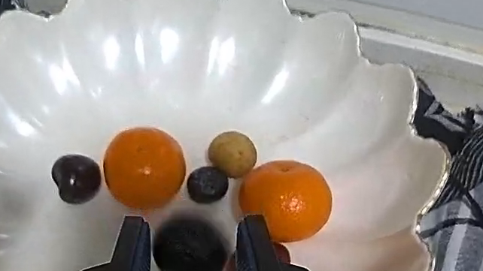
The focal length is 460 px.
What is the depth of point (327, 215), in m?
0.22
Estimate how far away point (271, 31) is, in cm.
31.0
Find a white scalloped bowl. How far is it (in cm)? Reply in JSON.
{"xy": [175, 57], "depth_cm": 32.3}
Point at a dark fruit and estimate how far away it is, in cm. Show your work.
Pixel: (79, 176)
Edges: (68, 155), (87, 200)
Span in pixels = √((87 - 68)² + (200 - 155)²) = 49 px
Physical span ≈ 2.8 cm
Distance = focal length · physical span / span in pixels = 460 · 2.8 / 49 = 26.3 cm
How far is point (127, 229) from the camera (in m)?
0.11
